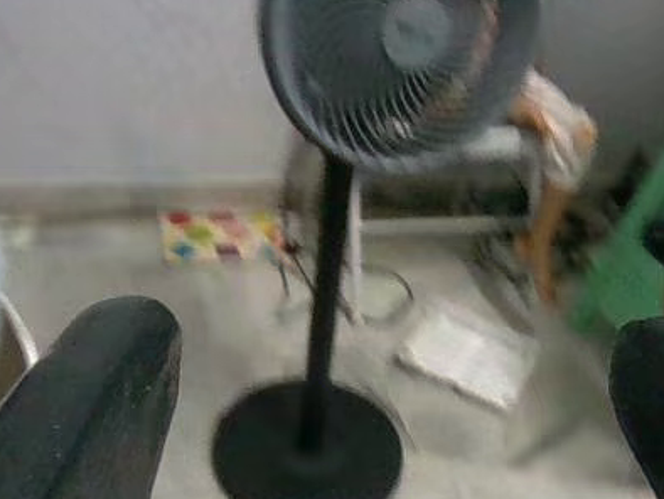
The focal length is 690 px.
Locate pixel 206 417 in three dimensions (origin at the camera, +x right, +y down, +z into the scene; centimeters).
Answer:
(-19.9, 26.7, 107.7)

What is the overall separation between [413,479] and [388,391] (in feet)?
0.59

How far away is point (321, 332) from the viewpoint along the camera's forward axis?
2.986ft

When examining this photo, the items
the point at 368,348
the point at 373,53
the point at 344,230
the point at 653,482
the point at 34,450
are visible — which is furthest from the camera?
the point at 368,348

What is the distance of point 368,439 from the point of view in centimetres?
106.9

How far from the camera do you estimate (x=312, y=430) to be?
3.307 ft

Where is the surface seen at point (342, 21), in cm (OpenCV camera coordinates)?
(1.0, -19.9, 61.4)

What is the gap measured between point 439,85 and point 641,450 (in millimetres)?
601

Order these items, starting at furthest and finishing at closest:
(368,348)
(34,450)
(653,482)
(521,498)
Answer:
(368,348)
(521,498)
(653,482)
(34,450)

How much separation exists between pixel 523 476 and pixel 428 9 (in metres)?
0.77

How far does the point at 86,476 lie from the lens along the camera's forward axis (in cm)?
6.5

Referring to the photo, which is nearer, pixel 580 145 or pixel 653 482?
pixel 653 482

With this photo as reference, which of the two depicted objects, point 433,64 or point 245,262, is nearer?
point 433,64

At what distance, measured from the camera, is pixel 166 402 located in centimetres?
9.5

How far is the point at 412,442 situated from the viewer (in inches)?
43.06

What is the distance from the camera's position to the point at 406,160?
2.211 feet

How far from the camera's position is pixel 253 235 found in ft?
4.89

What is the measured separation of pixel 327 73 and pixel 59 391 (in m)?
0.59

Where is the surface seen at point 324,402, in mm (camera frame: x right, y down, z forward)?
(-11, 222, 985)

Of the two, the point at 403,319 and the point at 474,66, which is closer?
the point at 474,66

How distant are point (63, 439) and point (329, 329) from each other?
2.795 feet

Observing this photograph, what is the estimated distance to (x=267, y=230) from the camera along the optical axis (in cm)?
151.2

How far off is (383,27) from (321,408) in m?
0.57
